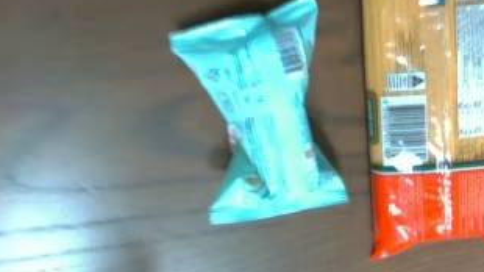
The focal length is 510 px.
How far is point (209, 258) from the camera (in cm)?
32.9
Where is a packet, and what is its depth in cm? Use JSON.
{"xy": [247, 53], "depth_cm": 27.8}
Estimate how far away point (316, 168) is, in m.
0.290
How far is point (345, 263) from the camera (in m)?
0.344
